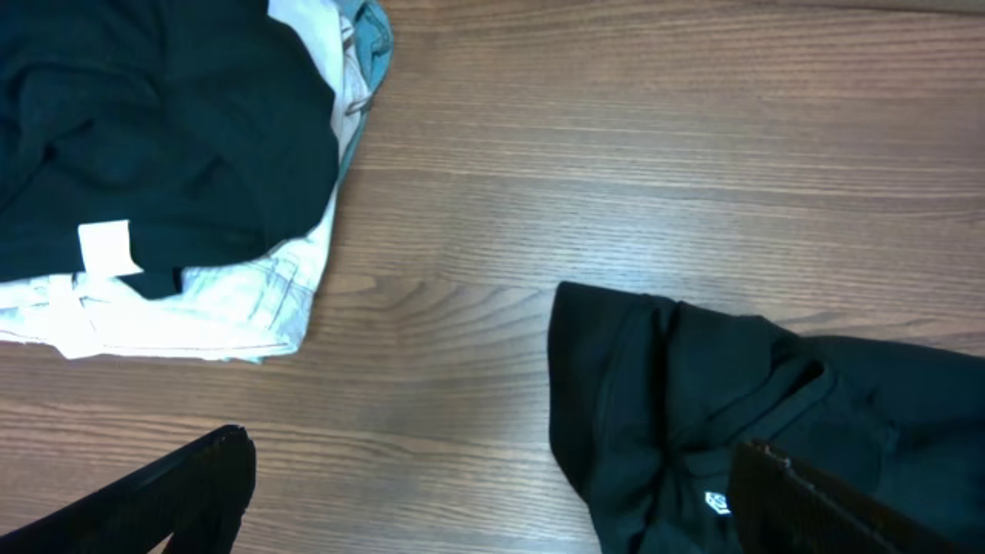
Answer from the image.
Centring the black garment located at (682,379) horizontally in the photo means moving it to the left.
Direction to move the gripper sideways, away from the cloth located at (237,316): right.
